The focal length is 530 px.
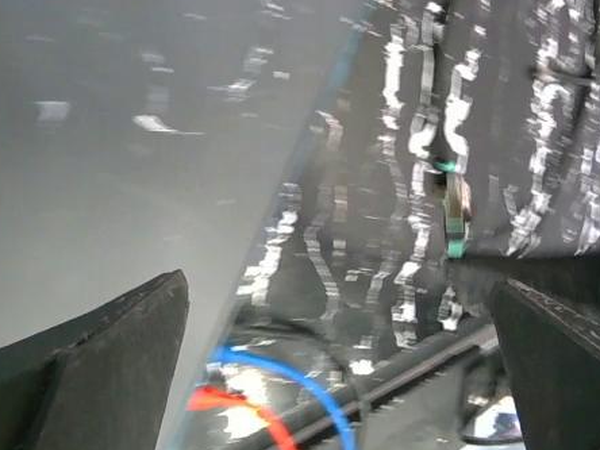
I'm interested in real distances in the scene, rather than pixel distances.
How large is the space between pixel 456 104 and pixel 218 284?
0.241 meters

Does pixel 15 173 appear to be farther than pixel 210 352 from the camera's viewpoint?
No

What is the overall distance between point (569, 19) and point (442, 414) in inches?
15.34

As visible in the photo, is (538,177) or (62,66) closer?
(62,66)

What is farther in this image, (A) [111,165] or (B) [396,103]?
(B) [396,103]

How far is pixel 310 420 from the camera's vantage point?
39.0cm

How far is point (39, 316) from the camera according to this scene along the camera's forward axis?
209mm

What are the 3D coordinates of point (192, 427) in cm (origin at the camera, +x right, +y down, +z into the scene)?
(-6.4, 12.3, 32.5)

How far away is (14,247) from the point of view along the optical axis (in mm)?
197

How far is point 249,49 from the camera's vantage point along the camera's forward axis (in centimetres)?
23.0

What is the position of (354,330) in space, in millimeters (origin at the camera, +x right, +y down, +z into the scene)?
(41, 79, 393)

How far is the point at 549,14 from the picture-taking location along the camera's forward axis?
1.425ft

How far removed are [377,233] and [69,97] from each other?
23.6 cm

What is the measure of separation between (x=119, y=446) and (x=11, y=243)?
0.388 feet

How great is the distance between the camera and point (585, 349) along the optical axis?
90mm

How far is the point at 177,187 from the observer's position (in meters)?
0.229

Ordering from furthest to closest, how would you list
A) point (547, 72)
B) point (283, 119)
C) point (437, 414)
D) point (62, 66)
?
point (437, 414) > point (547, 72) > point (283, 119) > point (62, 66)

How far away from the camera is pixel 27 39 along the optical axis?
18.2 centimetres

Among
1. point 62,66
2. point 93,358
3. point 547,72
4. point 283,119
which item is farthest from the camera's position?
point 547,72

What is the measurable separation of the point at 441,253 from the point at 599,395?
35.4 cm

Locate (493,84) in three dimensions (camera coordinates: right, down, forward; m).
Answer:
(0.157, -0.114, 0.414)

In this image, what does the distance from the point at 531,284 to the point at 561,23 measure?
0.325 metres

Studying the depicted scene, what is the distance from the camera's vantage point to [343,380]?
0.401 metres
